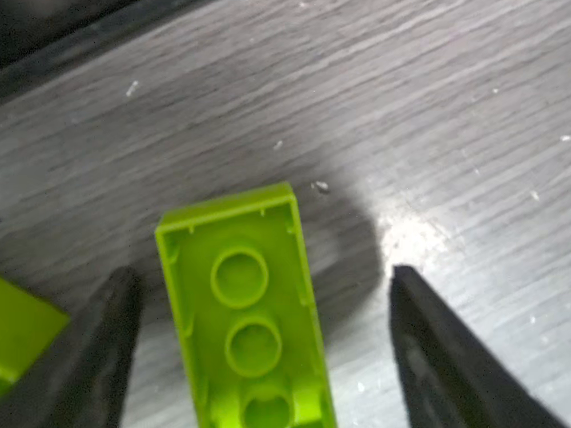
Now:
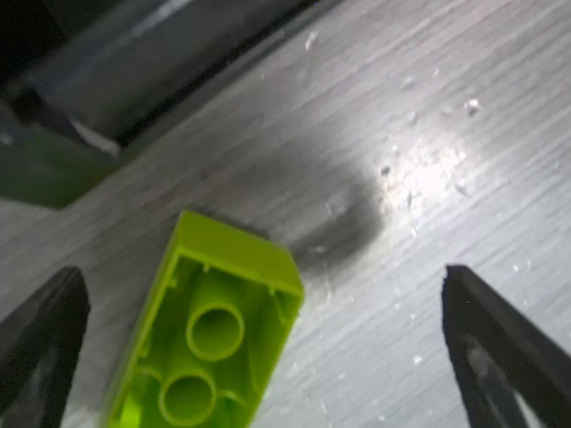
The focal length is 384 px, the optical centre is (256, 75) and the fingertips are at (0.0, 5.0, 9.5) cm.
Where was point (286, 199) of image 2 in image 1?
[87, 262]
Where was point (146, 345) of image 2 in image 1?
out of view
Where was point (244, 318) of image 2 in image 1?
out of view
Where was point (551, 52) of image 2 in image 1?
[423, 141]
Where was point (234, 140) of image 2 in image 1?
[35, 185]
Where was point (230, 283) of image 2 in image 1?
out of view
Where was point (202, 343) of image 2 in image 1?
out of view
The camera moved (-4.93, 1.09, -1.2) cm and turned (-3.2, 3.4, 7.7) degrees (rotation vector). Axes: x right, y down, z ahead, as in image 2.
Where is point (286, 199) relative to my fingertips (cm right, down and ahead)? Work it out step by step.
Match in image 1: (87, 262)
Lens distortion: small
With the camera's turn undone = (87, 262) rotated by (3.2, -3.4, -7.7) degrees = (90, 263)
Shift in x = 90 - 286 = -196 px
Pixels from centre = 90 - 256 = -166 px
Depth = (focal length * move right - pixels from centre * move ahead) / shift = (384 * (-4.93) - (-166) * (-1.2)) / (-196) = (-1893.12 - 199.2) / (-196) = -2092.32 / (-196) = 10.7 cm
Right of the camera ~ 0.8 cm
Down from the camera ~ 3.3 cm
Offset = (right, down, depth) - fingertips = (0.8, 3.3, 10.7) - (0.0, 5.0, 9.5) = (0.8, -1.7, 1.2) cm
Between the fingers? no
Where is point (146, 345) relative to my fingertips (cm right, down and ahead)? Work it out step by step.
Match in image 1: out of view, so can't triangulate
Depth ~ 8.7 cm
Right of the camera ~ -2.5 cm
Down from the camera ~ 5.8 cm
Offset = (right, down, depth) - fingertips = (-2.5, 5.8, 8.7) - (0.0, 5.0, 9.5) = (-2.5, 0.8, -0.8) cm
Between the fingers? maybe
